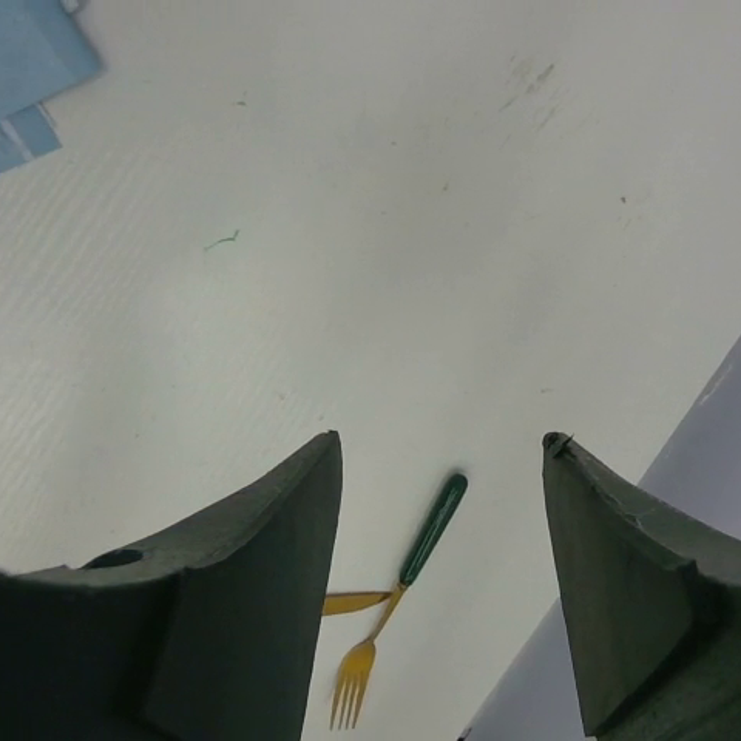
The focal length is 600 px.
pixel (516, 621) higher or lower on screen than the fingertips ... lower
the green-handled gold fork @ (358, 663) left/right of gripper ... left
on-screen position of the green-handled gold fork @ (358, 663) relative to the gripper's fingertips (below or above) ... below
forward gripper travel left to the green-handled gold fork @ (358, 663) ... 0.02 meters
